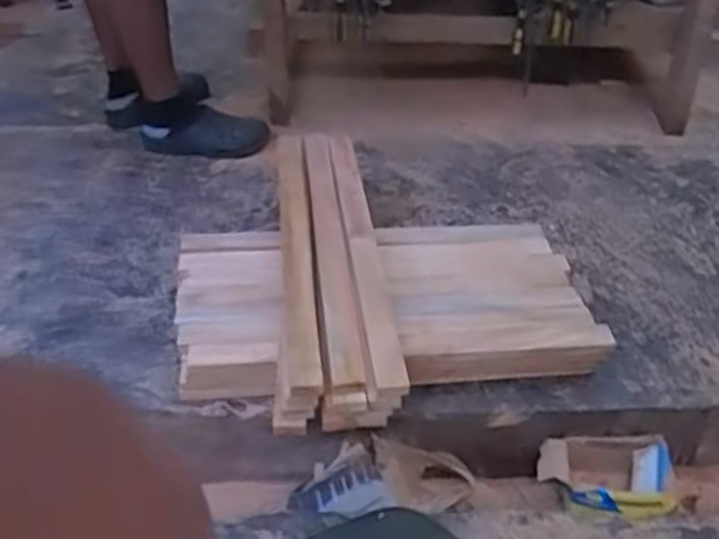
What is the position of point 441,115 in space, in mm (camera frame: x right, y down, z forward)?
(194, -366, 1813)

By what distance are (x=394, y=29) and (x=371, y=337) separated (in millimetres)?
1017

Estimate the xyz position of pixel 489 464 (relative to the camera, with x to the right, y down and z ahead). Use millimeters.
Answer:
(198, 297, 1156)

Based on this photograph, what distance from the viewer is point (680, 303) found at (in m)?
1.32

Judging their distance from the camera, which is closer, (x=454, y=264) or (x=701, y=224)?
(x=454, y=264)

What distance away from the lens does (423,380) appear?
1123 millimetres

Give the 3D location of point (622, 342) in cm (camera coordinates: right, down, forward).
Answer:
(42.3, 11.8, 122.3)

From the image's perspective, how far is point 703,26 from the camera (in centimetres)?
167.1

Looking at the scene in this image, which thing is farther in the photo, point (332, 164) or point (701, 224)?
point (701, 224)

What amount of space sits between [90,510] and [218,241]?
110.3 cm

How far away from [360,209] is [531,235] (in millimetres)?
301

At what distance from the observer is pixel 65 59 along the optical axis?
217.6 cm

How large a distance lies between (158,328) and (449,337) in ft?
1.58

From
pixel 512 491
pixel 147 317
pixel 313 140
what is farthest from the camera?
pixel 313 140

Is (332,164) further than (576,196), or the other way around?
(576,196)

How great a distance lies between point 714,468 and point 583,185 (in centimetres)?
65.4

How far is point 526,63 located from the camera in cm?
181.4

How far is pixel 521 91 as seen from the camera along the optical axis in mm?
1864

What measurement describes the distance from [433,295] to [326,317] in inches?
9.10

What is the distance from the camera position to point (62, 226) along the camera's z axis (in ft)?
4.84

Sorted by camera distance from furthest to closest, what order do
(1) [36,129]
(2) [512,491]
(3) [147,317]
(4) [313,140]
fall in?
(1) [36,129] > (4) [313,140] > (3) [147,317] > (2) [512,491]

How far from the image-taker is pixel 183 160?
1.62 meters

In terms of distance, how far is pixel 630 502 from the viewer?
1.02 metres
